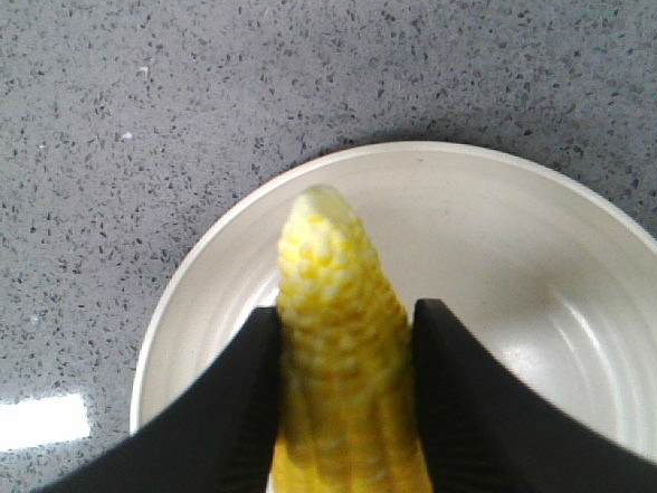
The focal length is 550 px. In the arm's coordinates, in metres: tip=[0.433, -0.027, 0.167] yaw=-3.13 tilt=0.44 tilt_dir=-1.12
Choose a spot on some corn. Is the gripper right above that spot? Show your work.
Corn: at (349, 439)
Going straight down, the gripper lands at: (344, 338)
Error right in the picture ≈ 0.004 m
Error up in the picture ≈ -0.013 m
Picture right, in the arm's axes = (cos(yaw), sin(yaw)) = (cos(-3.13), sin(-3.13)) = (-1.000, -0.012)
Picture up, in the arm's axes = (-sin(yaw), cos(yaw)) = (0.012, -1.000)
Move = error right × picture right + error up × picture up = 0.004 × (-1.000, -0.012) + (-0.013) × (0.012, -1.000) = (-0.004, 0.013) m
Goal = tip + move = (0.433, -0.027) + (-0.004, 0.013) = (0.429, -0.014) m
Distance to move = √((-0.004)² + 0.013²) = 0.014 m
Lined up (within 0.02 m)? 0.014 < 0.02, so yes
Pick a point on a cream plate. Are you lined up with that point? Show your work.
Cream plate: at (562, 285)
Going straight down, the gripper lands at: (344, 338)
Error right in the picture ≈ 0.061 m
Error up in the picture ≈ 0.004 m
Picture right, in the arm's axes = (cos(yaw), sin(yaw)) = (cos(-3.13), sin(-3.13)) = (-1.000, -0.012)
Picture up, in the arm's axes = (-sin(yaw), cos(yaw)) = (0.012, -1.000)
Move = error right × picture right + error up × picture up = 0.061 × (-1.000, -0.012) + 0.004 × (0.012, -1.000) = (-0.061, -0.005) m
Goal = tip + move = (0.433, -0.027) + (-0.061, -0.005) = (0.372, -0.032) m
Distance to move = √((-0.061)² + (-0.005)²) = 0.061 m
Lined up (within 0.02 m)? 0.061 ≥ 0.02, so no
